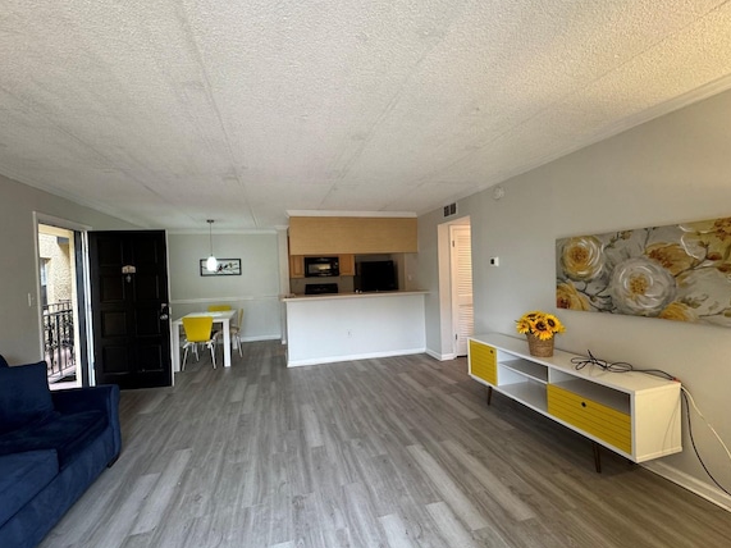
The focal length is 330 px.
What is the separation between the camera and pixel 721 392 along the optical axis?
190cm

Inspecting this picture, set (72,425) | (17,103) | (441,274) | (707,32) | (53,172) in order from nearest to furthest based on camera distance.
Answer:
1. (707,32)
2. (17,103)
3. (72,425)
4. (53,172)
5. (441,274)

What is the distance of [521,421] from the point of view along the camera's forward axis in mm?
3069

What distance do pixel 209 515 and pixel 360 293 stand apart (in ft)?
11.9

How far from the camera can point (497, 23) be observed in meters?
1.35

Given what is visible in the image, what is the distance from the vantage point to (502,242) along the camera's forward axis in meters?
3.69

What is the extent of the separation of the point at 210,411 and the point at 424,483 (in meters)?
2.45

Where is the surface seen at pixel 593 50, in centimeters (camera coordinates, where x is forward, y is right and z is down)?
(154, 106, -103)

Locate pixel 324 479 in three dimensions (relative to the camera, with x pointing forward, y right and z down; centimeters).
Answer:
(230, -29, 145)

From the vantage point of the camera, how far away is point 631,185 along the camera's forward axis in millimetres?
2318

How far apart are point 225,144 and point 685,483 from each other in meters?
3.88

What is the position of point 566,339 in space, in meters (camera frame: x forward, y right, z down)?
(2.92, 1.79, 0.59)

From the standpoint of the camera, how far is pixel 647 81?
1.81 metres

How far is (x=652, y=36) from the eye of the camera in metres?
1.46

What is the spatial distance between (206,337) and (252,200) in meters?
2.35

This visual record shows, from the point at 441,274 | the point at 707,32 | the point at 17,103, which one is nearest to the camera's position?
the point at 707,32

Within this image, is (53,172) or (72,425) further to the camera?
(53,172)

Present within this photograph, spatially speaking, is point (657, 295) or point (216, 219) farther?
point (216, 219)

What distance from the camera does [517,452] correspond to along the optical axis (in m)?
2.56

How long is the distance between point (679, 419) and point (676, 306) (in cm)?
72

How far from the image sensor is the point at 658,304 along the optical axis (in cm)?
215

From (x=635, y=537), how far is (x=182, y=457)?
304cm

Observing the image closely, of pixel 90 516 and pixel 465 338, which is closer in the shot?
pixel 90 516
